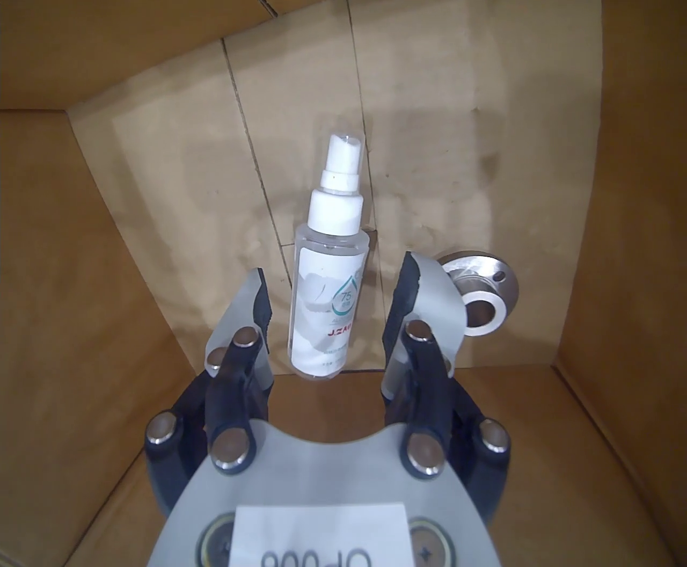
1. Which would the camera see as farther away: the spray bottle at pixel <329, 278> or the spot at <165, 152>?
The spot at <165, 152> is further away.
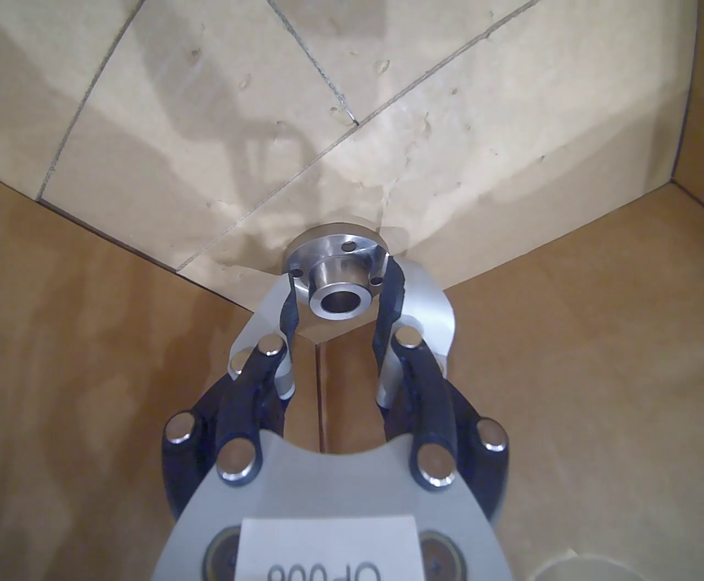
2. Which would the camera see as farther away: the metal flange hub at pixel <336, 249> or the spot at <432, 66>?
The metal flange hub at pixel <336, 249> is further away.
